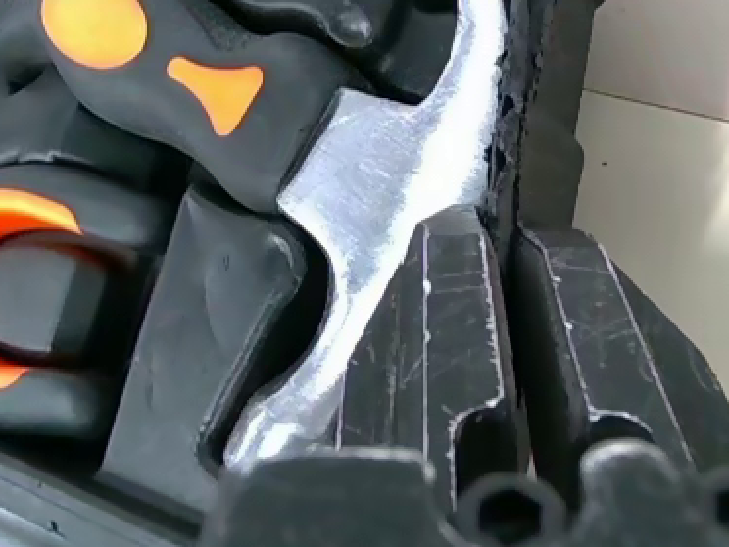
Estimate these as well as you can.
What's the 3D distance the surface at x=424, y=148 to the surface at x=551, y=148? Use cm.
Estimated: 2.1 cm.
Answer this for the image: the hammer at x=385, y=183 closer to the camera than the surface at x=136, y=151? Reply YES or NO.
YES.
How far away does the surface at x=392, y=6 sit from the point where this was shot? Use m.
Close to 0.130 m.
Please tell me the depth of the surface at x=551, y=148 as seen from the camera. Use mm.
Roughly 124 mm.
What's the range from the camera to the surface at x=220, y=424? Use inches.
Approximately 5.1 in.
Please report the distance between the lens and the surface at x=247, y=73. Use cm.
It's roughly 13.3 cm from the lens.
